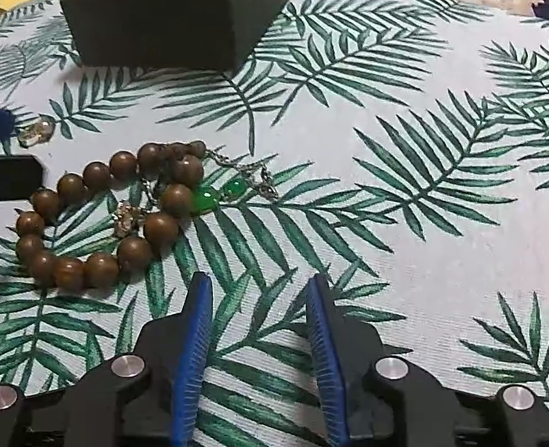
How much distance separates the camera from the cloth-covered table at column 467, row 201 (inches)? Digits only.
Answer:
6.5
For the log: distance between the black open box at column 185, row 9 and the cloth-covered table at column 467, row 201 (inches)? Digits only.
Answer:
7.1
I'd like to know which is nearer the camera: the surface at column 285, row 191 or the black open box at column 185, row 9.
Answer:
surface at column 285, row 191
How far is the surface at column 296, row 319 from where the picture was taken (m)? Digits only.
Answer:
0.141
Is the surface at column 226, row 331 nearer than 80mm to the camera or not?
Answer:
no
